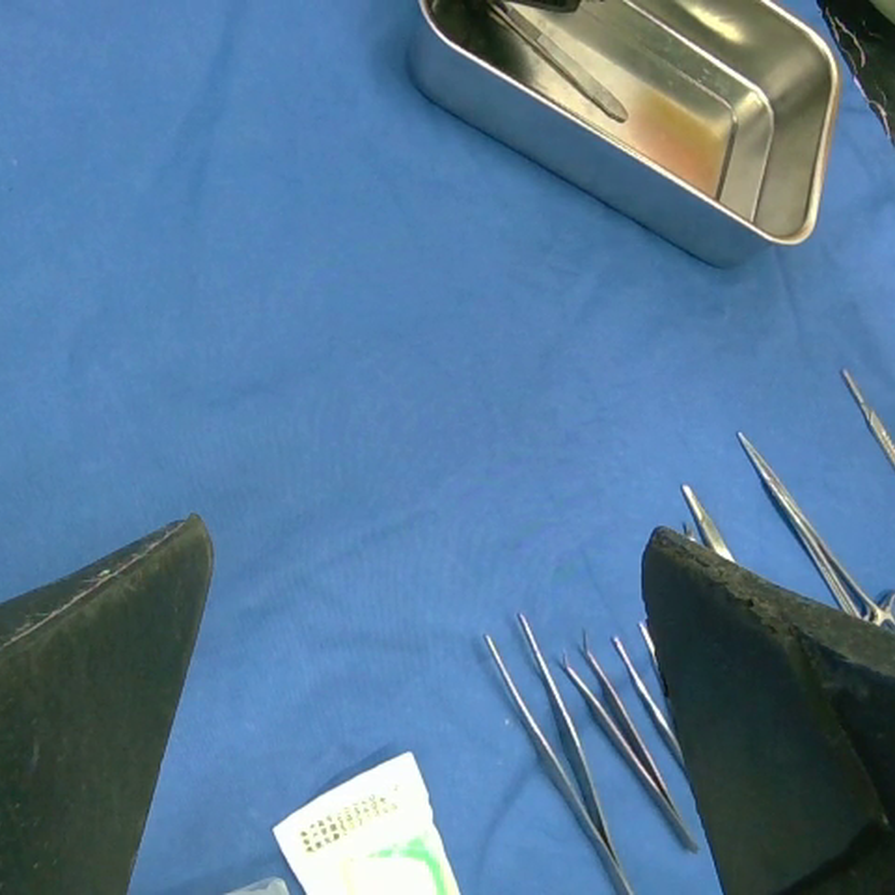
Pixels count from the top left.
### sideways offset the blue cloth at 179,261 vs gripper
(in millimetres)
left 106

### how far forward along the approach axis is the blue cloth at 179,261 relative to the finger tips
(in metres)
0.179

